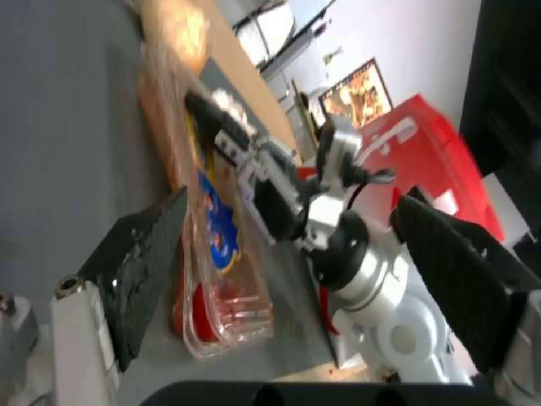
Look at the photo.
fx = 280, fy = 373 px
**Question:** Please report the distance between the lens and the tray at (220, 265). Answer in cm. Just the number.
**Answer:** 20.3

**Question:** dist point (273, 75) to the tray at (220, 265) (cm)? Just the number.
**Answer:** 366.8

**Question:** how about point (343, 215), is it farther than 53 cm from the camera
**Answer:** no

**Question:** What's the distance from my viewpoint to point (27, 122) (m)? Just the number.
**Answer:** 0.153

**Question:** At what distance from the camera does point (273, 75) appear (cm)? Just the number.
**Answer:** 362.9

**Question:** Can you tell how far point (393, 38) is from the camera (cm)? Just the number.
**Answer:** 366.4

